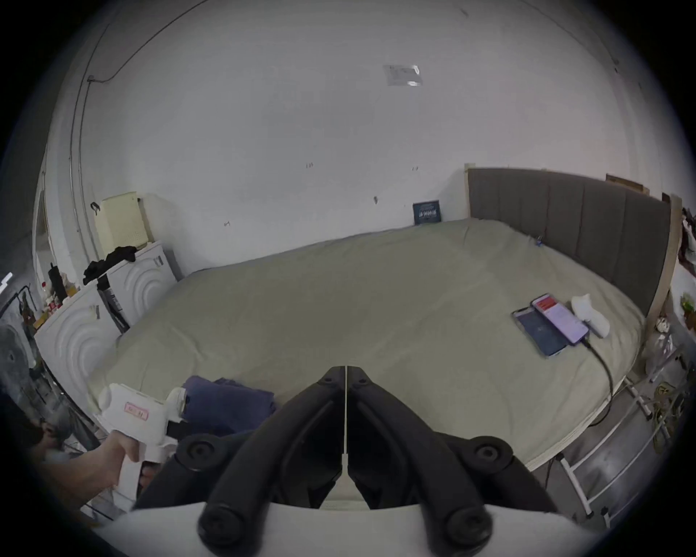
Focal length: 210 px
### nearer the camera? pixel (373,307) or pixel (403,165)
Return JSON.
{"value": "pixel (373,307)"}

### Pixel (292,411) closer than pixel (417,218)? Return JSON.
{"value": true}

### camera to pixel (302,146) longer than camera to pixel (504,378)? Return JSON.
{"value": true}

